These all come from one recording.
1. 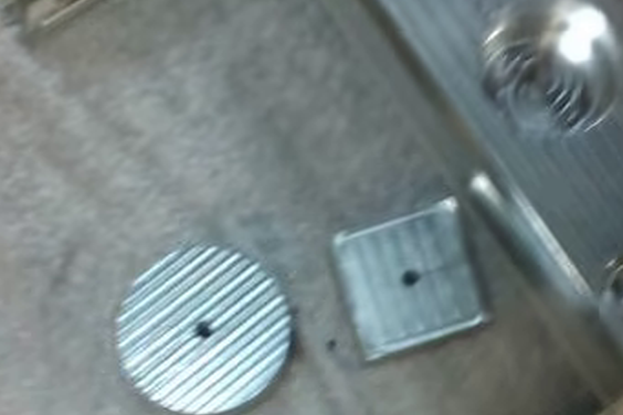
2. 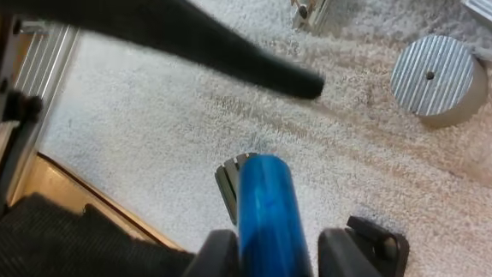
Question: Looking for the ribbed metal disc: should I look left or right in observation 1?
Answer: left

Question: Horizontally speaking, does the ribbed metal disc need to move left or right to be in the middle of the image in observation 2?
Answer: left

